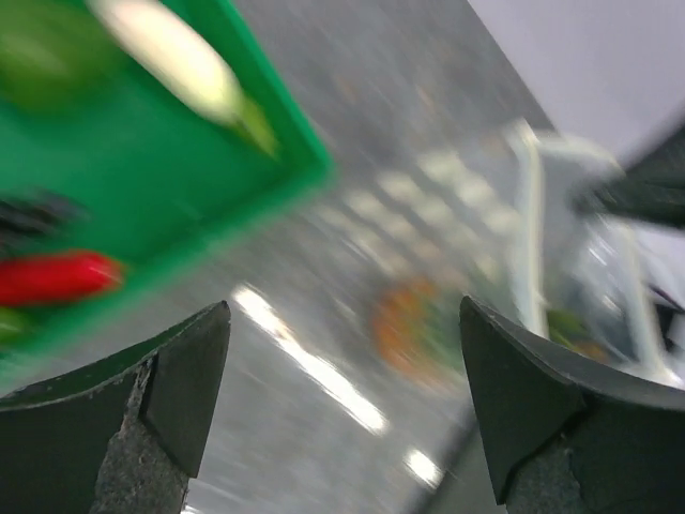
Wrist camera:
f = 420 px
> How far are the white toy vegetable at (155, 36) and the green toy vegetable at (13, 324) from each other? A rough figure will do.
24 cm
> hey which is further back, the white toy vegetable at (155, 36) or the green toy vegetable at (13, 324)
the white toy vegetable
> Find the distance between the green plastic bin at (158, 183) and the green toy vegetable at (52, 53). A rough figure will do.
12 cm
